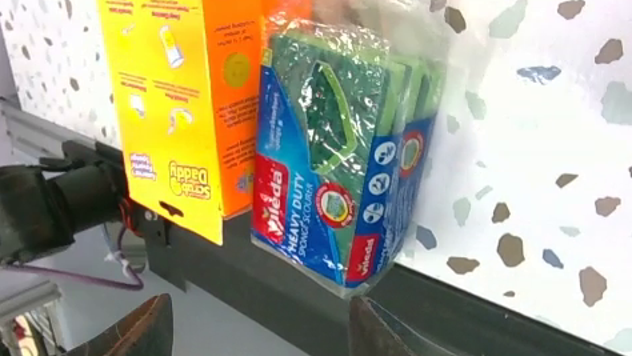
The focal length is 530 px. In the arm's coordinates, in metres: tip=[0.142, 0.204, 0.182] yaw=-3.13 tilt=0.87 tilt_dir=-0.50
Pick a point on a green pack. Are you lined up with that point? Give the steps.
Green pack: pixel (340, 156)
Where the gripper would land if lowered vertically: (519, 162)
Gap right in the image ≈ -0.062 m
Gap up in the image ≈ 0.003 m
Image right, in the arm's axes = (cos(yaw), sin(yaw)) = (cos(-3.13), sin(-3.13)) = (-1.000, -0.012)
Image up, in the arm's axes = (-sin(yaw), cos(yaw)) = (0.012, -1.000)
Move = gap right × image right + gap up × image up = -0.062 × (-1.000, -0.012) + 0.003 × (0.012, -1.000) = (0.062, -0.002) m
New position = tip + move = (0.142, 0.204) + (0.062, -0.002) = (0.204, 0.202) m
Length of the move = √(0.062² + (-0.002)²) = 0.062 m
Lined up (within 0.02 m)? 0.062 ≥ 0.02, so no
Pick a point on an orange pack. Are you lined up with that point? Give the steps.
Orange pack: pixel (180, 76)
Where the gripper would land if lowered vertically: (519, 162)
Gap right in the image ≈ -0.151 m
Gap up in the image ≈ 0.032 m
Image right, in the arm's axes = (cos(yaw), sin(yaw)) = (cos(-3.13), sin(-3.13)) = (-1.000, -0.012)
Image up, in the arm's axes = (-sin(yaw), cos(yaw)) = (0.012, -1.000)
Move = gap right × image right + gap up × image up = -0.151 × (-1.000, -0.012) + 0.032 × (0.012, -1.000) = (0.151, -0.030) m
New position = tip + move = (0.142, 0.204) + (0.151, -0.030) = (0.293, 0.174) m
Length of the move = √(0.151² + (-0.030)²) = 0.154 m
Lined up (within 0.02 m)? 0.154 ≥ 0.02, so no
